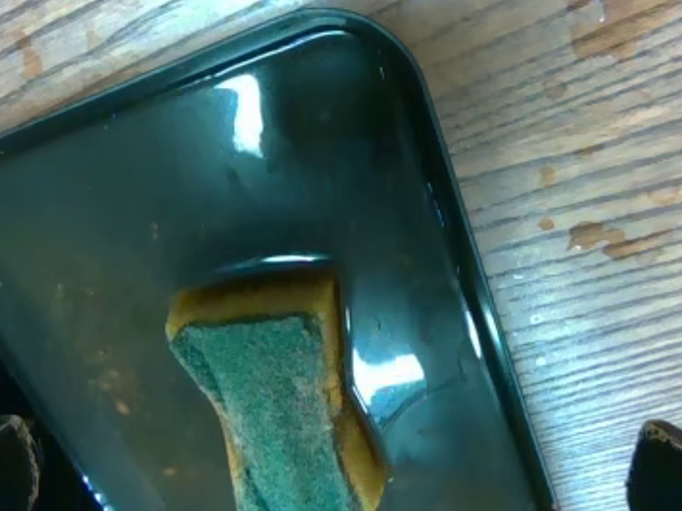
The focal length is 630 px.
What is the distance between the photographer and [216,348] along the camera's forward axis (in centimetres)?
19.5

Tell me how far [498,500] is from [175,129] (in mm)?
186

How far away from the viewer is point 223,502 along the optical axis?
0.854 ft

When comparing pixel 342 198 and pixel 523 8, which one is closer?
pixel 523 8

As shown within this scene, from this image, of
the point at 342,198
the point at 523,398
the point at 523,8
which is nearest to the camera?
the point at 523,8

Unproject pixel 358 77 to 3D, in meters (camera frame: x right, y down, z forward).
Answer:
(0.005, -0.053, 0.184)

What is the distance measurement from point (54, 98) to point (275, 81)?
0.241 feet

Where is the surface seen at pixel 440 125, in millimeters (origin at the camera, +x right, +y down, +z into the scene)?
(31, -40, 191)

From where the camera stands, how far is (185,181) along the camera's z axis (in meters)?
0.20

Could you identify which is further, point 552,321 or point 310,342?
point 552,321

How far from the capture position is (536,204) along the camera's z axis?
200mm

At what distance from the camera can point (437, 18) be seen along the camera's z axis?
0.583ft

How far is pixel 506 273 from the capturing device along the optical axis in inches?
8.33

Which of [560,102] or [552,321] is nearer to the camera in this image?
[560,102]

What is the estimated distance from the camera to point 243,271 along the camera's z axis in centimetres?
21.4

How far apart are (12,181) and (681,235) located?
0.22 m

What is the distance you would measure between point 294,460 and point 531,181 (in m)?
0.12

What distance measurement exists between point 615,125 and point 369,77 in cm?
7.6

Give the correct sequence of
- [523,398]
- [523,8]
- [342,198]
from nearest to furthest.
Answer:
[523,8], [342,198], [523,398]

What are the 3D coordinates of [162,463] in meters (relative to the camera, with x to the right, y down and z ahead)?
(-0.072, 0.084, 0.254)

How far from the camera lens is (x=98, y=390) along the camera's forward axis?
9.45 inches

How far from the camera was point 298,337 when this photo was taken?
0.19m

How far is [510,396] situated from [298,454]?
0.08 metres
